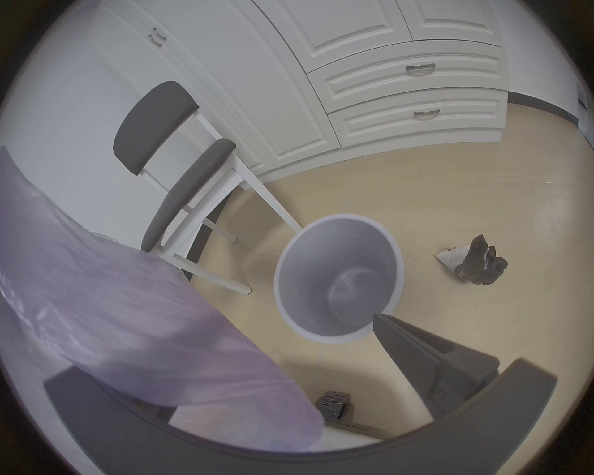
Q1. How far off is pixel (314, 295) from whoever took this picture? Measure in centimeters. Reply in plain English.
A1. That's 40.2 cm.

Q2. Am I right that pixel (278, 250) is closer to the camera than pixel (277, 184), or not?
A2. Yes.

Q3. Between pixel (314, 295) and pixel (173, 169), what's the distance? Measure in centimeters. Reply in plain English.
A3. Roughly 120.0 cm.

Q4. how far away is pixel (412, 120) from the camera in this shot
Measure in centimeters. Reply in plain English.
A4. 46.6 cm or so.

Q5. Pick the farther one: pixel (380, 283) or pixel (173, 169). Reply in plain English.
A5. Pixel (173, 169) is deeper.

